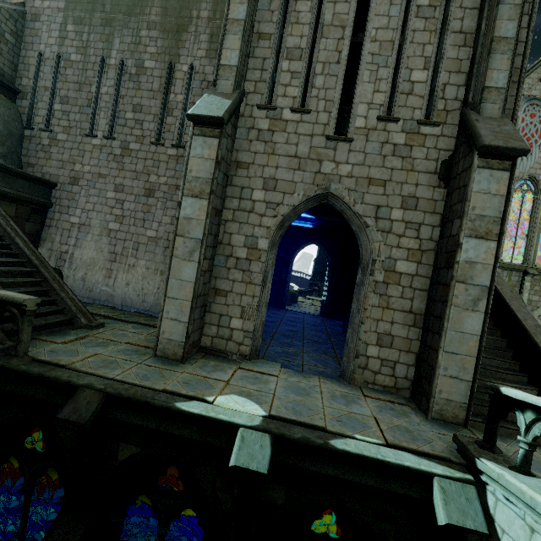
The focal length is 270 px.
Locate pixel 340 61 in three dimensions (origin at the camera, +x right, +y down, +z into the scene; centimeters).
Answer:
(190, -571, 738)

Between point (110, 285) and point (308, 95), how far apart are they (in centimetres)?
1005

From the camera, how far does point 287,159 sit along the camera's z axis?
7.54 meters

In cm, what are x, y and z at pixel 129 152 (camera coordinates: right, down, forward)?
(-613, -514, 1178)

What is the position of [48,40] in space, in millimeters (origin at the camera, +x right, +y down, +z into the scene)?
(-10171, -10558, 12398)

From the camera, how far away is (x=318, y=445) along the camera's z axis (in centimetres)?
453

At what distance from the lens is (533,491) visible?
3.39 metres

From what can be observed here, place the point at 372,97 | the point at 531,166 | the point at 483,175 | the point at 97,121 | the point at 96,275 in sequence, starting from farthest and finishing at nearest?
the point at 531,166
the point at 97,121
the point at 96,275
the point at 372,97
the point at 483,175

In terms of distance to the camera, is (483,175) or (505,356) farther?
(505,356)

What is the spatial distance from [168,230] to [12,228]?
15.7ft

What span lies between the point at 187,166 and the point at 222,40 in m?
3.84

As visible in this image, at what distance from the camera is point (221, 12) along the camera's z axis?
37.3 feet

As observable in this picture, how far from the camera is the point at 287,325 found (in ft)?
44.8

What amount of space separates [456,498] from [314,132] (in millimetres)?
8156

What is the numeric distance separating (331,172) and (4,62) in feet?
51.7

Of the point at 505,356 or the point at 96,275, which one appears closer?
the point at 505,356

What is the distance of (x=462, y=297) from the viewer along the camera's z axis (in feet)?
19.6

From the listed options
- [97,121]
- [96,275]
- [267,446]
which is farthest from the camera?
[97,121]

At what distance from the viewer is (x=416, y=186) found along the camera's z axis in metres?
7.11

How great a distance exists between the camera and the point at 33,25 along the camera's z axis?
12.5 m

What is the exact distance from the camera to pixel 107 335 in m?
7.86

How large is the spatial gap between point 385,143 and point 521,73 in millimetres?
3367

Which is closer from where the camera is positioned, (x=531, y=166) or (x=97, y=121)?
(x=97, y=121)
